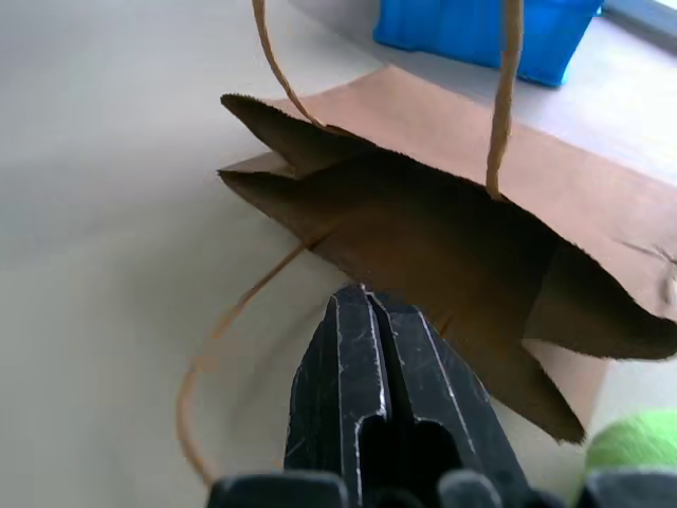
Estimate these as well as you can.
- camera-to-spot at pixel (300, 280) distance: 189 mm.
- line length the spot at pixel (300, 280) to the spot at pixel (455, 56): 303 mm.
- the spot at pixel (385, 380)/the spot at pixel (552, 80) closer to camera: The spot at pixel (385, 380).
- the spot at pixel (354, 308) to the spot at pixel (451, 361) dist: 19 mm.
